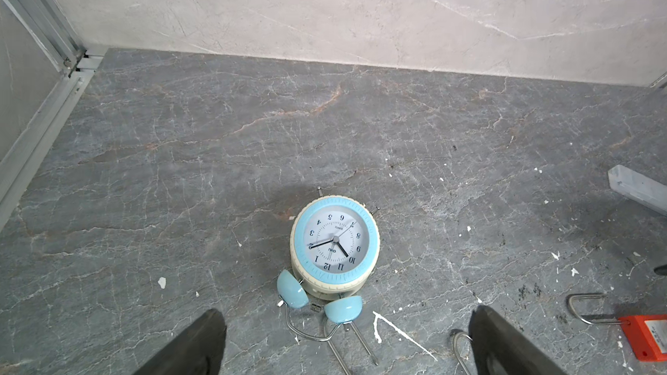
Scanning this image left to right, as in English, would you reach the red padlock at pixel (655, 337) after or before the centre?
after
Project the centers of the clock and the red padlock onto the image's horizontal axis. Which end of the resulting interval, right or left, comes from the clock?
left
If the image is revealed gradually from the bottom up, which of the red padlock or the clock appears first?
the red padlock
